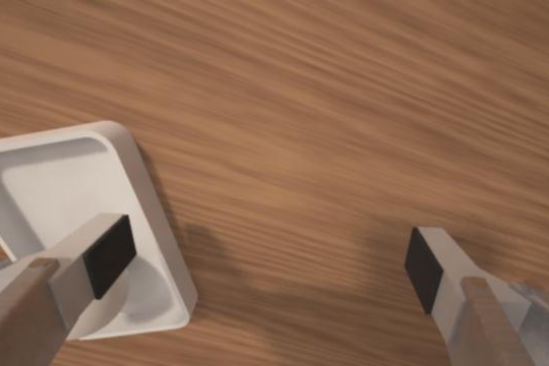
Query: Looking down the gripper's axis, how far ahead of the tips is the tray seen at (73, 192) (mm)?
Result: 32
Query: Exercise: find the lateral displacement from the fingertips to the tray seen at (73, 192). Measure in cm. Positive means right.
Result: -9.9
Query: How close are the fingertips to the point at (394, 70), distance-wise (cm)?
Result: 8.8
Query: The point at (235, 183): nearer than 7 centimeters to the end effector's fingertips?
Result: yes
